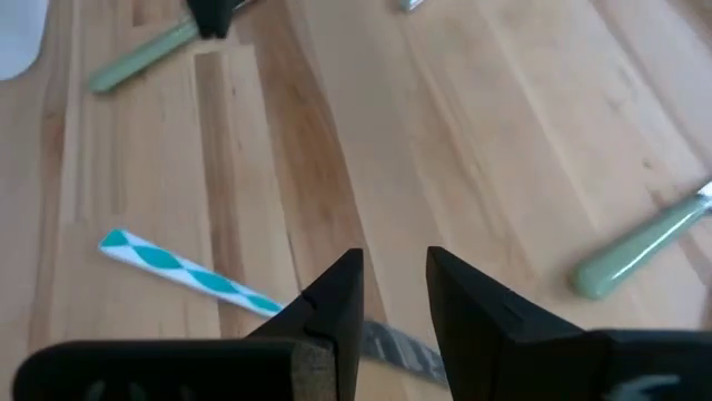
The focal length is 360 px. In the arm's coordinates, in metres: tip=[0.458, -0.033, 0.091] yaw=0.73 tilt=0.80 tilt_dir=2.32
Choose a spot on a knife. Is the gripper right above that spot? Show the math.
Knife: pixel (389, 346)
Spot straight below the gripper: (385, 310)
Gap right in the picture: about 0.002 m
Gap up in the picture: about -0.018 m
Picture right, in the arm's axes = (cos(yaw), sin(yaw)) = (cos(0.73), sin(0.73)) = (0.745, 0.667)
Picture up, in the arm's axes = (-sin(yaw), cos(yaw)) = (-0.667, 0.745)
Move = gap right * picture right + gap up * picture up = 0.002 * (0.745, 0.667) + (-0.018) * (-0.667, 0.745) = (0.013, -0.012) m
Target = tip + move = (0.458, -0.033) + (0.013, -0.012) = (0.471, -0.045) m
Length of the move = sqrt(0.013^2 + (-0.012)^2) = 0.018 m
Lined up (within 0.02 m)? 0.018 < 0.02, so yes
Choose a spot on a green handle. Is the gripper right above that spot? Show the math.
Green handle: pixel (604, 271)
Spot straight below the gripper: (385, 310)
Gap right in the picture: about 0.120 m
Gap up in the picture: about 0.019 m
Picture right, in the arm's axes = (cos(yaw), sin(yaw)) = (cos(0.73), sin(0.73)) = (0.745, 0.667)
Picture up, in the arm's axes = (-sin(yaw), cos(yaw)) = (-0.667, 0.745)
Move = gap right * picture right + gap up * picture up = 0.120 * (0.745, 0.667) + 0.019 * (-0.667, 0.745) = (0.077, 0.094) m
Target = tip + move = (0.458, -0.033) + (0.077, 0.094) = (0.535, 0.061) m
Length of the move = sqrt(0.077^2 + 0.094^2) = 0.122 m
Lined up (within 0.02 m)? 0.122 >= 0.02, so no
